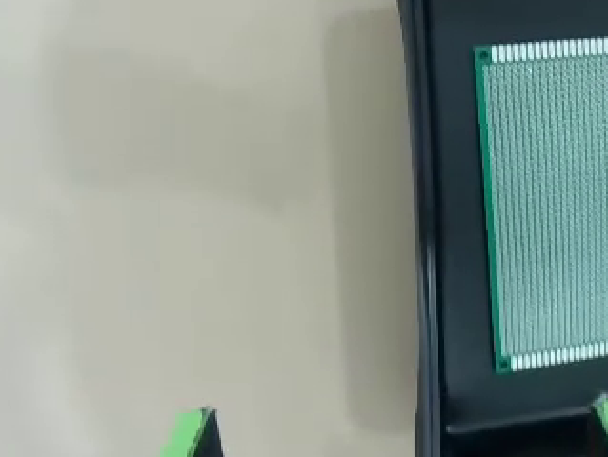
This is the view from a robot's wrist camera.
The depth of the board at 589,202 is 23.0 cm.
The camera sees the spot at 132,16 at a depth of 22.2 cm.
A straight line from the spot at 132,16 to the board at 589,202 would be 17.3 cm long.
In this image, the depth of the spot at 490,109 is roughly 22.3 cm.
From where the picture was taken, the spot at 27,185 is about 24.0 cm away.
